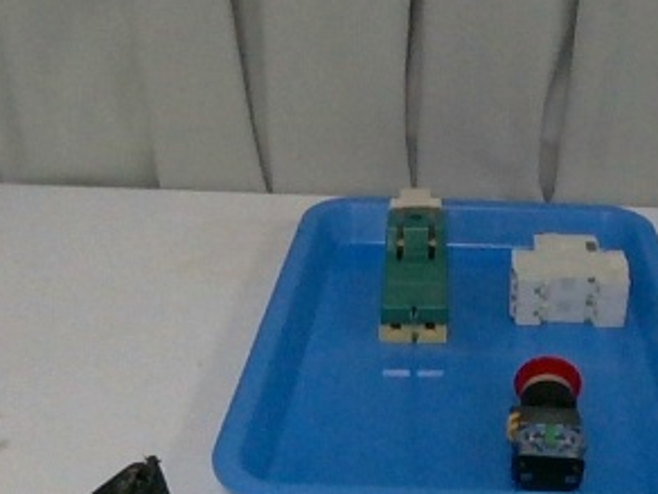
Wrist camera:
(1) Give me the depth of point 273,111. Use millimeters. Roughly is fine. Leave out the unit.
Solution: 712
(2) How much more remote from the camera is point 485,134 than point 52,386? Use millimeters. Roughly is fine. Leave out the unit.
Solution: 138
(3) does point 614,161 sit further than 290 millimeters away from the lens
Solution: Yes
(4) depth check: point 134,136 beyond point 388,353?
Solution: Yes
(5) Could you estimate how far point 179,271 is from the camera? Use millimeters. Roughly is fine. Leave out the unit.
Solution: 668
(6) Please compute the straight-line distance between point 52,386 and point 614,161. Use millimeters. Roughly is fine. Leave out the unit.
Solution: 439
